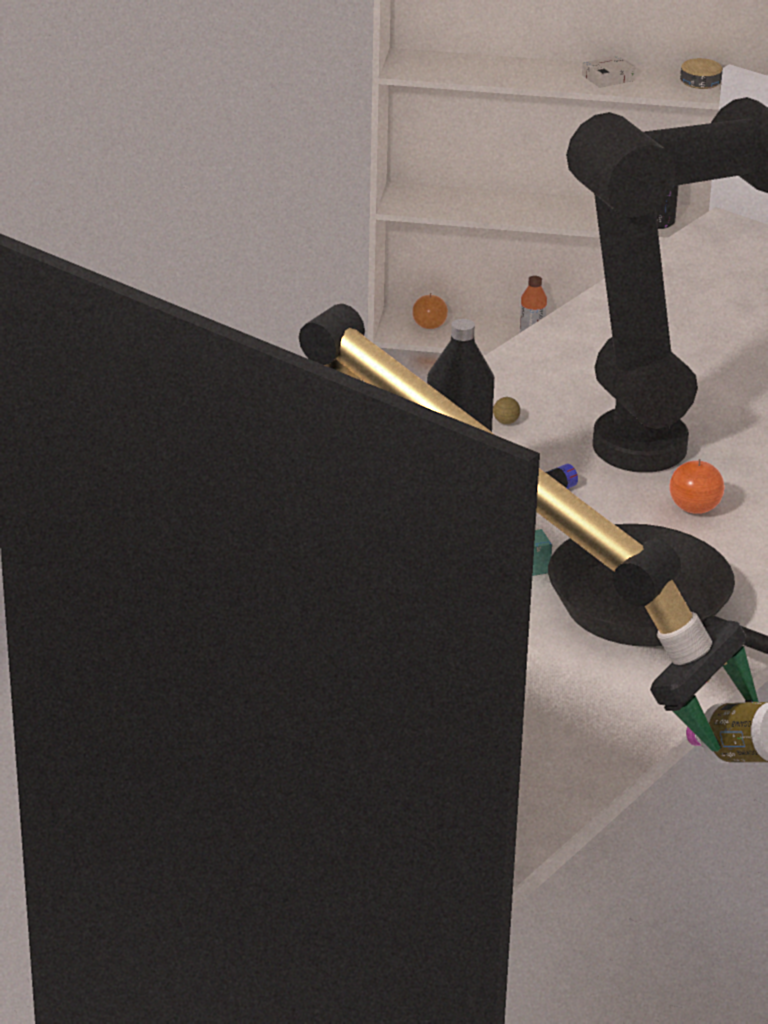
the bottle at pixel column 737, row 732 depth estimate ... 2.92 metres
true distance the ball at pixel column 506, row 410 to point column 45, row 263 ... 1.01 metres
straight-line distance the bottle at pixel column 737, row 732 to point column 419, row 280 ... 2.91 metres
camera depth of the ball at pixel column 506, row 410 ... 3.68 metres
